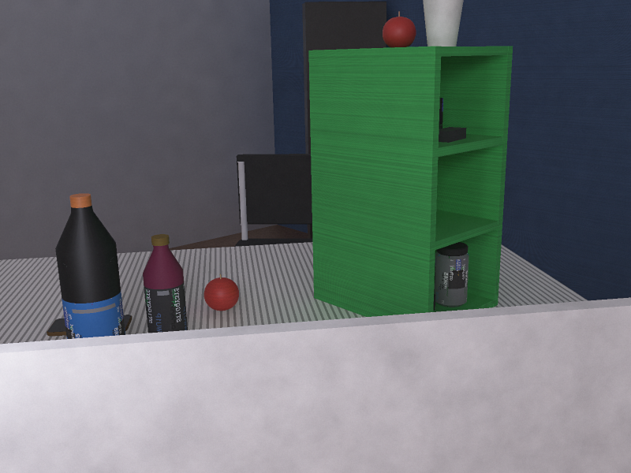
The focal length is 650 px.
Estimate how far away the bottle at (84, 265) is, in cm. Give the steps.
True size ~ 8.4 cm
Endpoints: (59, 268), (117, 262)
Apparent size = sqrt((117 - 59)**2 + (268 - 262)**2) = 58 px
Distance = focal length * true size / apparent size = 650 * 8.4 / 58 = 94.1 cm
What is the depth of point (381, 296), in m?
1.264
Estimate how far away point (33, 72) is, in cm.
374.2
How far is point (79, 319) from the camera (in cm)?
98.2
